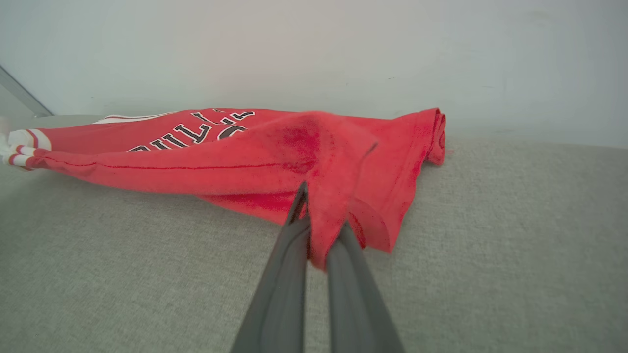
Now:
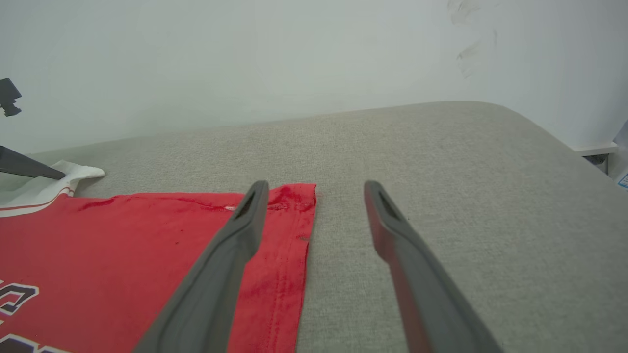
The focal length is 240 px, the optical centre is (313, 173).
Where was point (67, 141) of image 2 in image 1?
[110, 98]
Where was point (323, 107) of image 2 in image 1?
[414, 108]
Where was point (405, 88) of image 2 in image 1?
[546, 102]
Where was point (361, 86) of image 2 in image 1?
[480, 89]
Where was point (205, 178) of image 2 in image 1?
[248, 261]
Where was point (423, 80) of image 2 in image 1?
[579, 97]
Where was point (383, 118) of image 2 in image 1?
[542, 187]
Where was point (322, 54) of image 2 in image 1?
[437, 35]
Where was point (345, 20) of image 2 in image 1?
out of view
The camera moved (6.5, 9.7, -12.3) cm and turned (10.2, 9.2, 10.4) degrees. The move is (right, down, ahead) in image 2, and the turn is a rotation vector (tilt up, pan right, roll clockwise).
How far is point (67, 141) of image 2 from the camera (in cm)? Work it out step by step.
Match in image 1: (110, 98)
Lens distortion: too large to triangulate
Depth: about 62.5 cm
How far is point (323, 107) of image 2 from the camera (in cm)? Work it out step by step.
Match in image 1: (414, 108)
Lens distortion: small
With the camera's turn undone = (414, 108) rotated by (-10.2, -9.2, -10.4) degrees = (360, 142)
Disparity in x = 360 - 323 = 37 px
Pixels from centre = 360 - 313 = 47 px
Depth = (focal length * move right - pixels from centre * move ahead) / disparity = (240 * 6.5 - 47 * (-12.3)) / 37 = (1560 - (-578.1)) / 37 = 2138.1 / 37 = 57.8 cm
